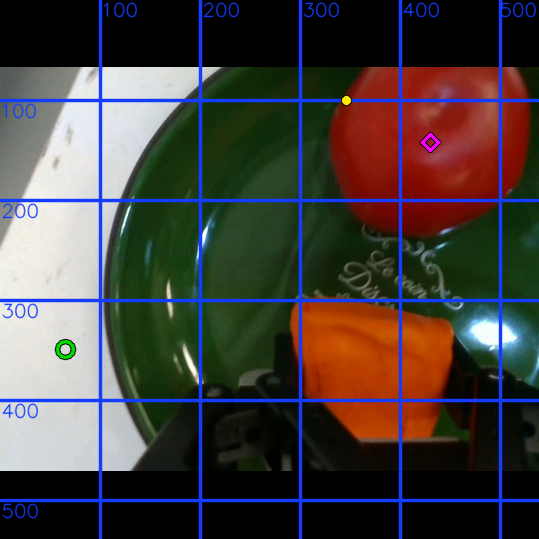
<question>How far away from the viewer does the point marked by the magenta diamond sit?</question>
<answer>16.8 centimetres</answer>
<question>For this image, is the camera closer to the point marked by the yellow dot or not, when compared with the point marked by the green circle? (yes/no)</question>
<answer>yes</answer>
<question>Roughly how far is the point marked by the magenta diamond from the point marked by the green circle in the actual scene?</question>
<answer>20.0 centimetres</answer>
